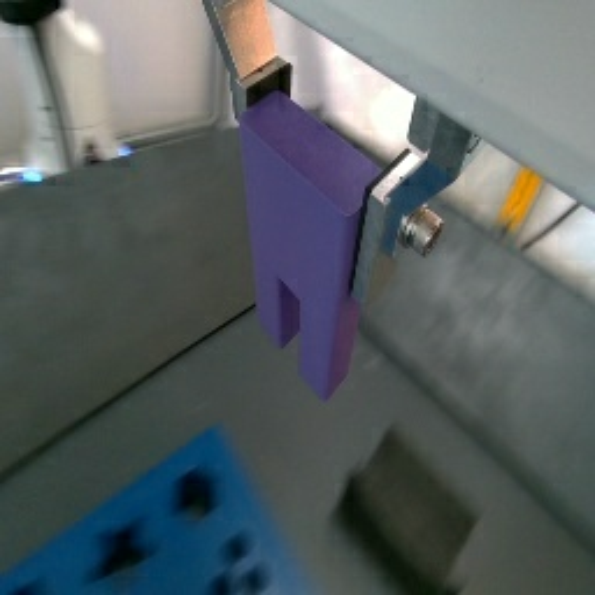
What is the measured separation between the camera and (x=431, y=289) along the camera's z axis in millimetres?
570

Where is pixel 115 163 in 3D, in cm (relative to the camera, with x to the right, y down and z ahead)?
(-22.0, -12.8, 45.4)

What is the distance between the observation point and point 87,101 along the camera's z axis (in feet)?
1.714

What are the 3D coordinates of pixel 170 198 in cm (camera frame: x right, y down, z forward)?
(-16.5, -10.5, 50.0)

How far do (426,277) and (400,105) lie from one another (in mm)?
264

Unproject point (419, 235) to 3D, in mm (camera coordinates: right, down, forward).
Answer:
(37, -14, 104)

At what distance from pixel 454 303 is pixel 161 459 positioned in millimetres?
441

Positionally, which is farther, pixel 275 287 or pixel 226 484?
pixel 226 484

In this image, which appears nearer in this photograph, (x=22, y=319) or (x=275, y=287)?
(x=275, y=287)

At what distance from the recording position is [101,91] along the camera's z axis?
53.9cm

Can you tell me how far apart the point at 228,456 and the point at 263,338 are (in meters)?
0.196

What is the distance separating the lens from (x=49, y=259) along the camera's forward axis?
40.4cm

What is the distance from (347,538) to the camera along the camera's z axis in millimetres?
398

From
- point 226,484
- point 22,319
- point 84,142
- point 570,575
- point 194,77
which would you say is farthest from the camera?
point 194,77

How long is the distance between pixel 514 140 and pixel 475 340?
0.528m

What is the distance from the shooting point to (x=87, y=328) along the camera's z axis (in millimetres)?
425

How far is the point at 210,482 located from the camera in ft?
1.181

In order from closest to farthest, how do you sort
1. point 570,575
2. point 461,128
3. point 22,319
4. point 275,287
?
1. point 461,128
2. point 275,287
3. point 22,319
4. point 570,575

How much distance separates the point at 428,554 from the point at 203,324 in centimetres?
35.5

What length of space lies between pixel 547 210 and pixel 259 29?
24.80 inches

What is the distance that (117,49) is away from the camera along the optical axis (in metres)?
0.759

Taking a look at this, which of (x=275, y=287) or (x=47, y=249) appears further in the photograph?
(x=47, y=249)

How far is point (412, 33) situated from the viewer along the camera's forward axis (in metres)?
0.068
